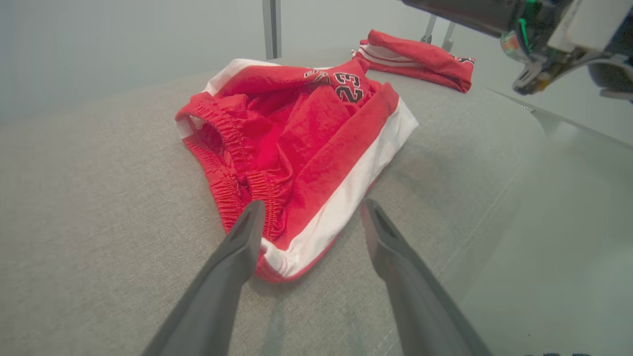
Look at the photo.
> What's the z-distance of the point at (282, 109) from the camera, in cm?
roughly 24.7 cm
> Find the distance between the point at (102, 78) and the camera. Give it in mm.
roughly 536 mm
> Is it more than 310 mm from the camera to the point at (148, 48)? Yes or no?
yes
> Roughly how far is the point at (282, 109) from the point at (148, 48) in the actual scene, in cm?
roughly 54.2 cm
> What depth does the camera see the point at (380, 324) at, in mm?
roughly 160 mm
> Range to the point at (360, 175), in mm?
roughly 185 mm
